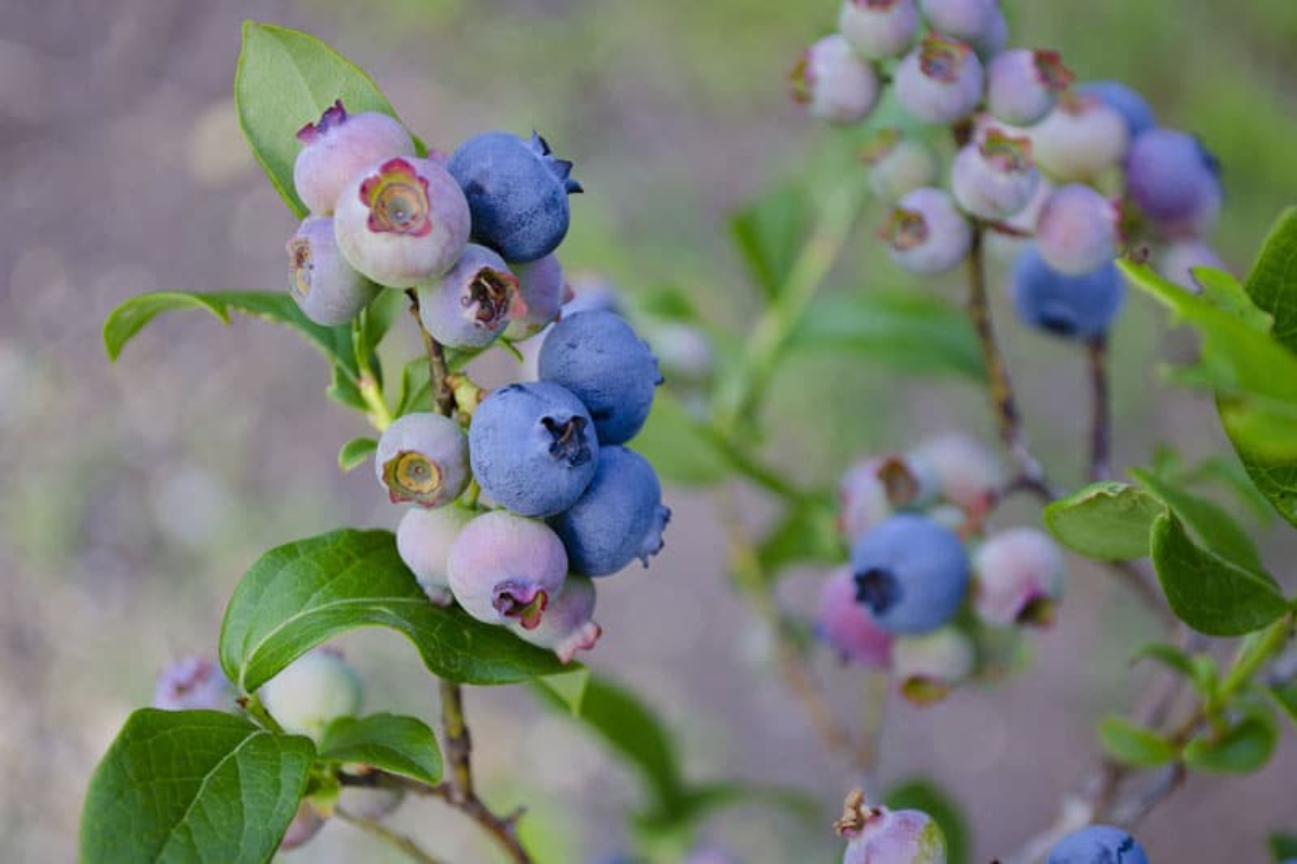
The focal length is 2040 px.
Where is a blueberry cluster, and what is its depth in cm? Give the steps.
Location: (513, 428)
Edge pixels: (386, 117), (590, 642)
Apparent size = √((590 − 386)² + (642 − 117)²) = 563 px
Physical size ≈ 5.9 cm
Distance = focal length × physical size / apparent size = 2040 × 5.9 / 563 = 21.4 cm
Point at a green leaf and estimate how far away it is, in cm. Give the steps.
Location: (357, 600)
Edge pixels: (234, 594), (552, 652)
Apparent size = √((552 − 234)² + (652 − 594)²) = 323 px
Physical size ≈ 3.5 cm
Distance = focal length × physical size / apparent size = 2040 × 3.5 / 323 = 22.1 cm
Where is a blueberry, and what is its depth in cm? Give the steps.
Location: (402, 221)
Edge pixels: (334, 229), (467, 214)
Apparent size = √((467 − 334)² + (229 − 214)²) = 134 px
Physical size ≈ 1.3 cm
Distance = focal length × physical size / apparent size = 2040 × 1.3 / 134 = 19.8 cm
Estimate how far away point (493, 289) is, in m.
0.21
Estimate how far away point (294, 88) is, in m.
0.23
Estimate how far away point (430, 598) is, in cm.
22.3
